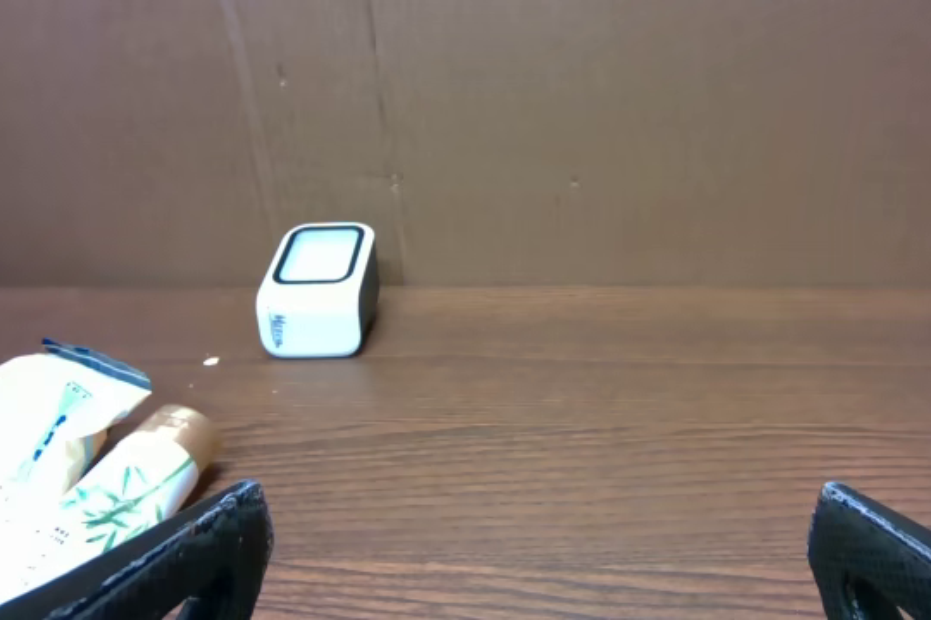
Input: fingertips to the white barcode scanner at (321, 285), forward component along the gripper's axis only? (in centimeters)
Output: 38.2
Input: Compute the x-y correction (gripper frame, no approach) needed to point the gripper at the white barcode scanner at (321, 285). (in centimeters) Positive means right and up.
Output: (-19.2, -11.5)
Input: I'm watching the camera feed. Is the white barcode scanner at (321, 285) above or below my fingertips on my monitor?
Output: above
